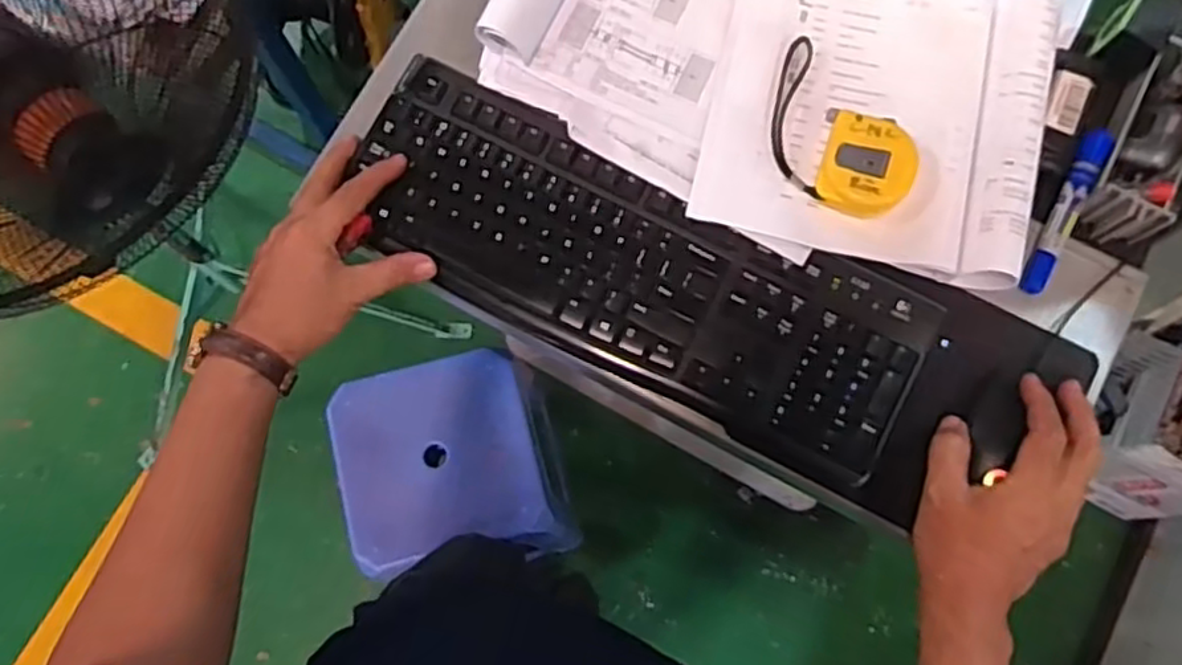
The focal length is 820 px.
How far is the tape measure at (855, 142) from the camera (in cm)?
59.9
